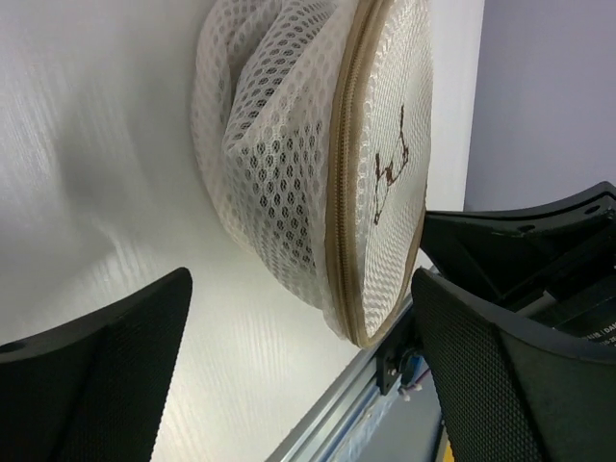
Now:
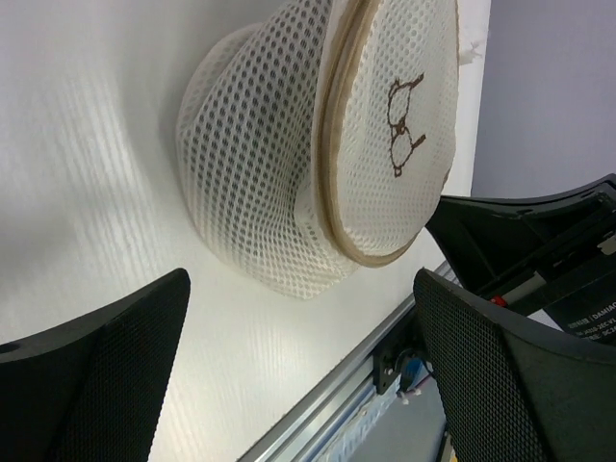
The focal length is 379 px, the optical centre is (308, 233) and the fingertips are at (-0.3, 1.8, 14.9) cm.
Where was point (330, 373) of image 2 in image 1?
[336, 380]
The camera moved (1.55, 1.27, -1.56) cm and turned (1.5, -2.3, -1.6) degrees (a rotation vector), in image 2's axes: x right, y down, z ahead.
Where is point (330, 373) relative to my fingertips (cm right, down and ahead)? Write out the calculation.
Same point in image 1: (336, 380)
Lens distortion: small
With the camera's turn undone = (336, 380) rotated by (-1.5, 2.3, 1.6) degrees = (347, 393)
Shift in y = 393 − 373 = 20 px
Pixels from centre = 393 − 233 = 160 px
Depth = (focal length × move down − pixels from centre × move ahead) / shift = (379 × 1.27 − 160 × (-1.56)) / 20 = (481.33 − (-249.6)) / 20 = 730.93 / 20 = 36.5 cm
Right of the camera = (x − centre x) × depth / focal length = (330 − 308) × 36.5 / 379 = 2.1 cm
Down from the camera = (y − centre y) × depth / focal length = (373 − 233) × 36.5 / 379 = 13.5 cm
From the fingertips = (right, down, depth) − fingertips = (2.1, 13.5, 36.5) − (-0.3, 1.8, 14.9) = (2.4, 11.7, 21.6) cm
Would the fingertips close on that exact spot? no
